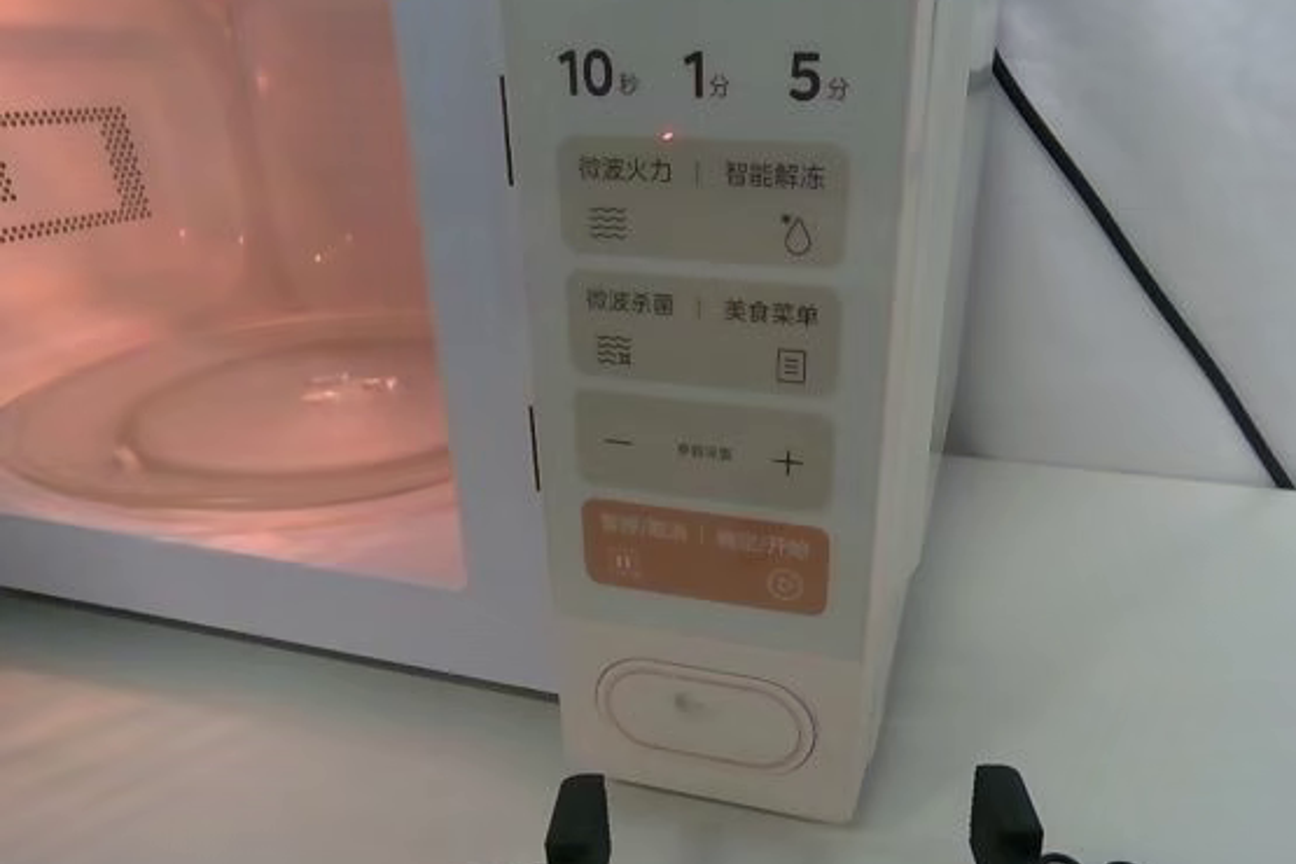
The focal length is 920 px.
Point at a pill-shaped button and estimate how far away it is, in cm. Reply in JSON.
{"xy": [701, 718], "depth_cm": 23.4}
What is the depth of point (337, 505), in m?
0.325
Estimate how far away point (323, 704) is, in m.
0.300
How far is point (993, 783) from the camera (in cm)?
16.5
